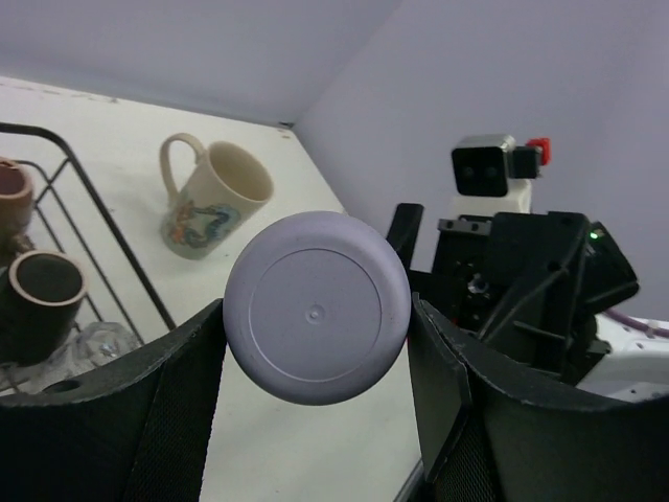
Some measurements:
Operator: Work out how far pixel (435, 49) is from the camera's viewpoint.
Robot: roughly 33.3 inches
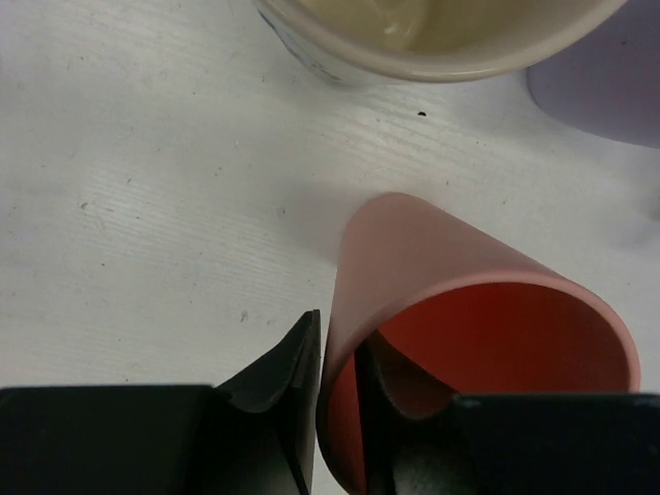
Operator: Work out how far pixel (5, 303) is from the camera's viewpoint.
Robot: roughly 8.6 inches
